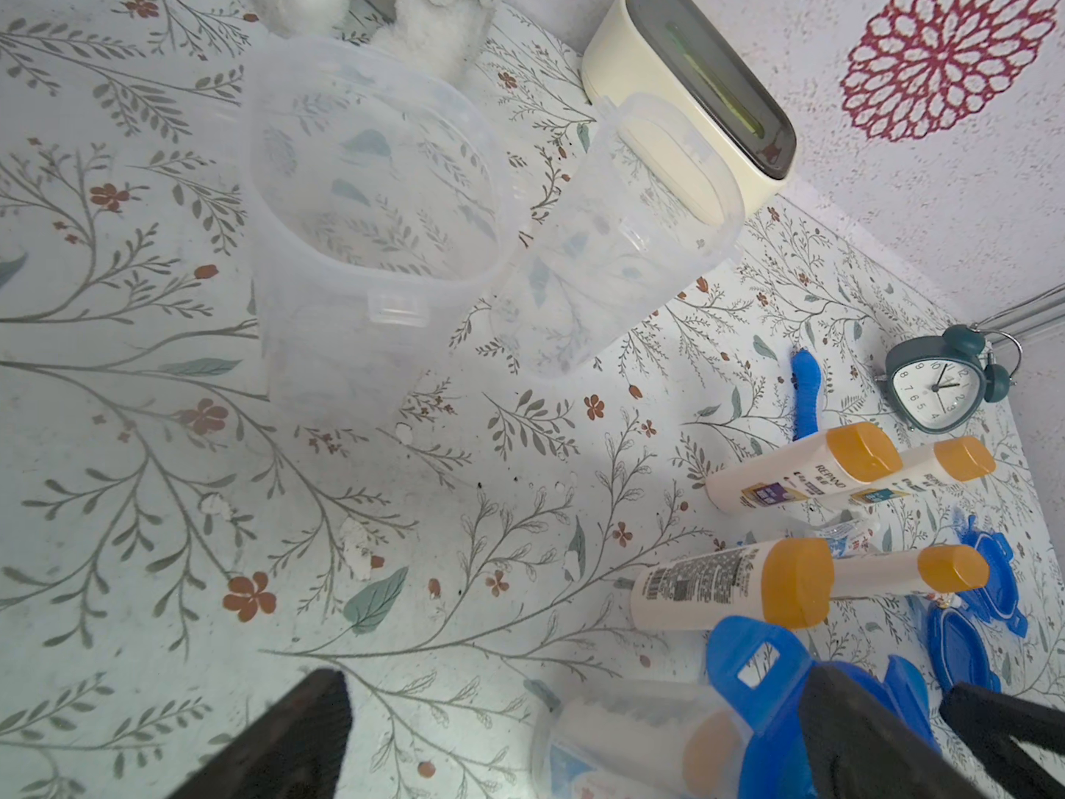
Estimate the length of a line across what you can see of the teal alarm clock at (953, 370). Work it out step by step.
True size ~ 8.3 cm
Edge pixels: (932, 335), (977, 407)
Apparent size = sqrt((977 - 932)**2 + (407 - 335)**2) = 85 px
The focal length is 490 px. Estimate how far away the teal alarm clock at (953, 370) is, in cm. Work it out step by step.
Distance from the camera = focal length * true size / apparent size = 490 * 8.3 / 85 = 47.8 cm
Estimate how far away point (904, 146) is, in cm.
54.6
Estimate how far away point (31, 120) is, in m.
0.215
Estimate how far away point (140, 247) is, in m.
0.222
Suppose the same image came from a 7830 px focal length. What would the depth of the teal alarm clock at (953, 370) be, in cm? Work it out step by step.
Distance from the camera = focal length * true size / apparent size = 7830 * 8.3 / 85 = 764.6 cm
